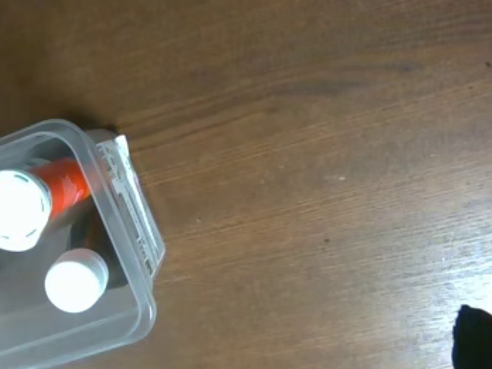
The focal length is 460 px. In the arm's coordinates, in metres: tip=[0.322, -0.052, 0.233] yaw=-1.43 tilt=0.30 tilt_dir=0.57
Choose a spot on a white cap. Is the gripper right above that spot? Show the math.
White cap: pixel (78, 272)
Spot straight below the gripper: (240, 167)
Offset right in the image ≈ -0.080 m
Offset up in the image ≈ -0.041 m
Image right, in the arm's axes = (cos(yaw), sin(yaw)) = (cos(-1.43), sin(-1.43)) = (0.140, -0.990)
Image up, in the arm's axes = (-sin(yaw), cos(yaw)) = (0.990, 0.140)
Move = offset right × image right + offset up × image up = -0.080 × (0.140, -0.990) + (-0.041) × (0.990, 0.140) = (-0.052, 0.073) m
Goal = tip + move = (0.322, -0.052) + (-0.052, 0.073) = (0.270, 0.021) m
Distance to move = √((-0.052)² + 0.073²) = 0.090 m
Lined up (within 0.02 m)? 0.090 ≥ 0.02, so no
